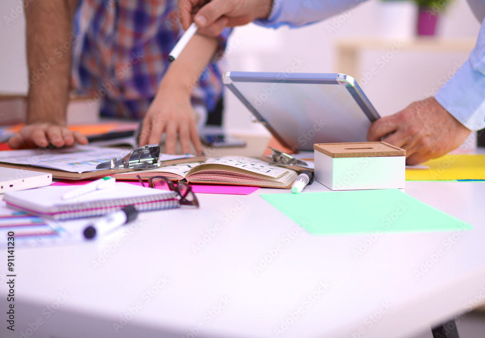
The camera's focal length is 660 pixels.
Report the longest visible dimension of the white box.
Answer: 11.9 cm
What is the maximum extent of the wooden box lid?
Answer: 12.3 cm
What is the true length of the spiral notebook, not its size in pixels?
Answer: 19.3 cm
What would a ruler say the tablet computer is, lengthwise?
Answer: 24.1 cm
What's the camera depth reading for the tablet computer?
Answer: 100.3 cm
I want to know how far the wooden box lid is from the camera.
Answer: 88.3 cm
